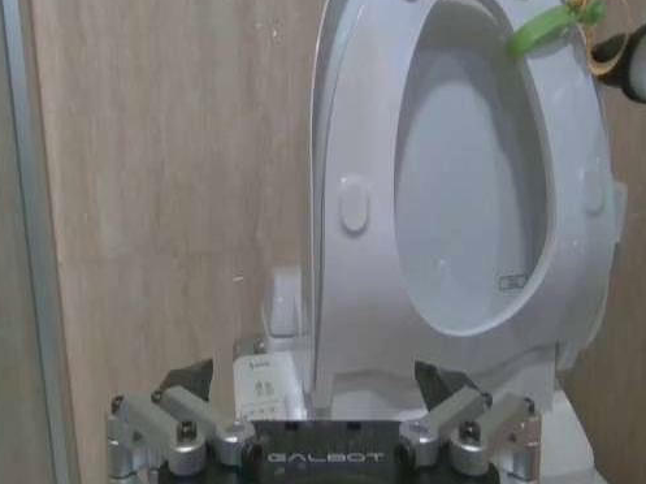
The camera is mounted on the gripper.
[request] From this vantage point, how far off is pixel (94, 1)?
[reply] 733 mm
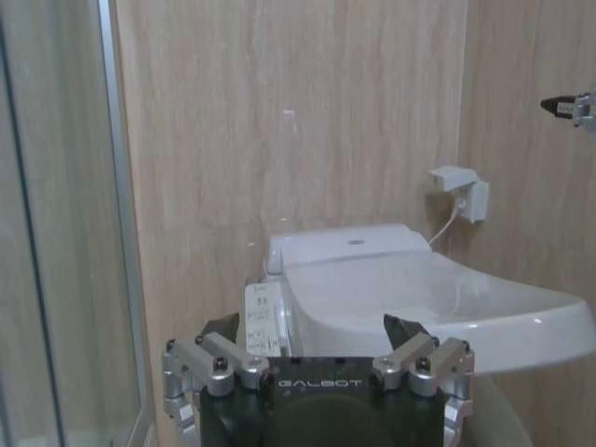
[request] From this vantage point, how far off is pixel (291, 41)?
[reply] 925 mm
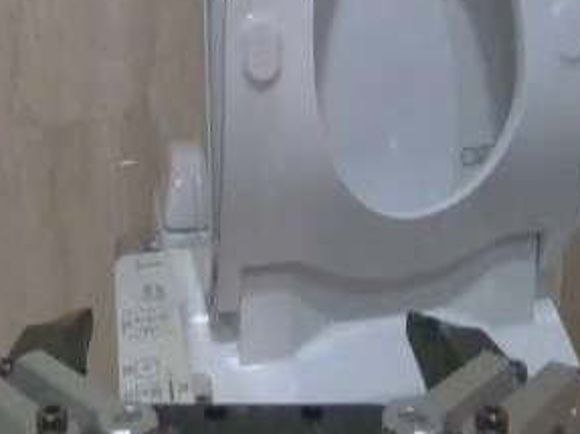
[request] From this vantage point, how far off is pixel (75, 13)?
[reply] 892 mm
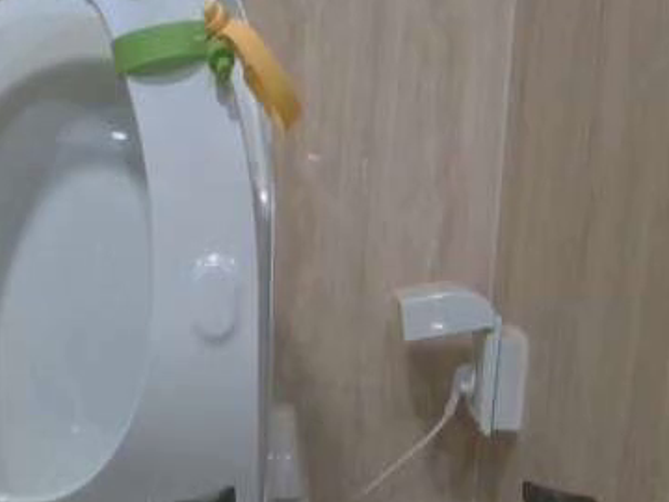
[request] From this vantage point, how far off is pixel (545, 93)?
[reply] 721 mm
